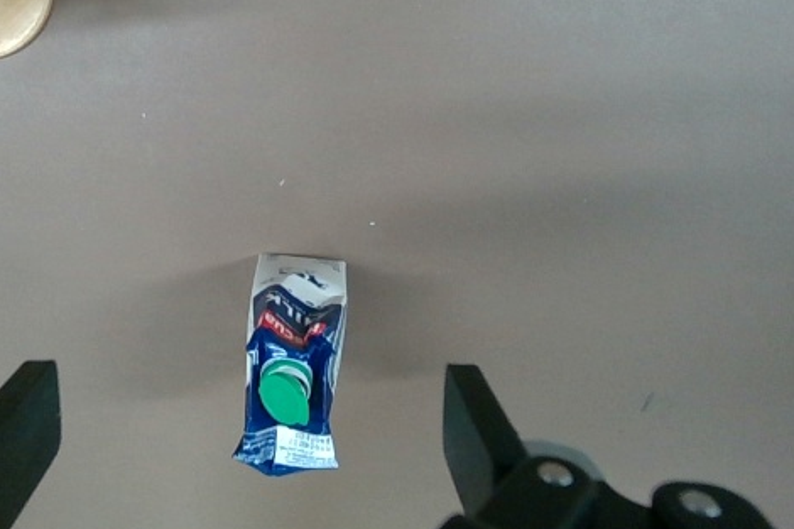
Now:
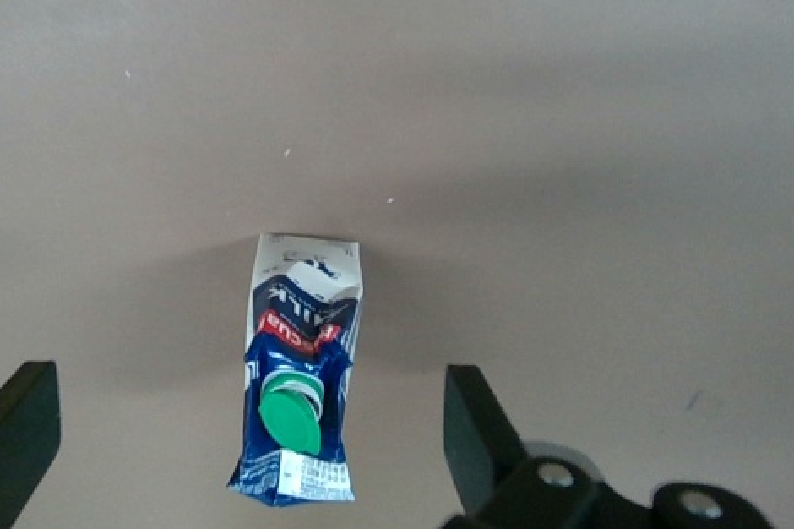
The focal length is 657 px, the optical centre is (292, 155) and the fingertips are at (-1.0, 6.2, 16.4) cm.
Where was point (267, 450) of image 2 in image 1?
[265, 425]
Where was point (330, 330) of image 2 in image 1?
[317, 326]
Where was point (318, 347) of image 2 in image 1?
[307, 340]
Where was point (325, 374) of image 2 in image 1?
[313, 361]
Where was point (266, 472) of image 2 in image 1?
[264, 445]
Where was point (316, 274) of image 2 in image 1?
[307, 285]
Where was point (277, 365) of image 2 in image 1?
[274, 354]
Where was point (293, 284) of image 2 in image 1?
[287, 292]
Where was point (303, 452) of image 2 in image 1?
[295, 425]
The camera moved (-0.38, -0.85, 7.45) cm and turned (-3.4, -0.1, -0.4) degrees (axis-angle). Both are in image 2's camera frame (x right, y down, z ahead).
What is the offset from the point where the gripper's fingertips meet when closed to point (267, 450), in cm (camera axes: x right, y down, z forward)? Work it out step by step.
In image 1: (265, 425)
Lens distortion: small
Corrected for the turn = (265, 425) rotated by (3.4, 0.1, 0.4) degrees = (265, 380)
Disparity in y = 380 - 450 = -70 px
Pixels from centre = 380 - 155 = 225 px
Depth = (focal length * move down - pixels from centre * move ahead) / disparity = (657 * (-0.85) - 225 * 7.45) / (-70) = (-558.45 - 1676.25) / (-70) = -2234.7 / (-70) = 31.9 cm
Right of the camera = (x - centre x) * depth / focal length = (267 - 292) * 31.9 / 657 = -1.2 cm
Down from the camera = (y - centre y) * depth / focal length = (450 - 155) * 31.9 / 657 = 14.3 cm
From the fingertips = (right, down, depth) - fingertips = (-1.2, 14.3, 31.9) - (-1.0, 6.2, 16.4) = (-0.2, 8.1, 15.5) cm
Is that point where the fingertips would close? no
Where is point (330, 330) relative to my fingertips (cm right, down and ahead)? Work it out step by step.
In image 1: (317, 326)
Lens distortion: small
Corrected for the turn = (317, 326) rotated by (3.4, 0.1, 0.4) degrees = (317, 285)
Disparity in y = 285 - 330 = -45 px
Pixels from centre = 285 - 155 = 130 px
Depth = (focal length * move down - pixels from centre * move ahead) / disparity = (657 * (-0.85) - 130 * 7.45) / (-45) = (-558.45 - 968.5) / (-45) = -1526.95 / (-45) = 33.9 cm
Right of the camera = (x - centre x) * depth / focal length = (330 - 292) * 33.9 / 657 = 2.0 cm
Down from the camera = (y - centre y) * depth / focal length = (330 - 155) * 33.9 / 657 = 9.0 cm
From the fingertips = (right, down, depth) - fingertips = (2.0, 9.0, 33.9) - (-1.0, 6.2, 16.4) = (3.0, 2.8, 17.5) cm
Is that point where the fingertips would close? no
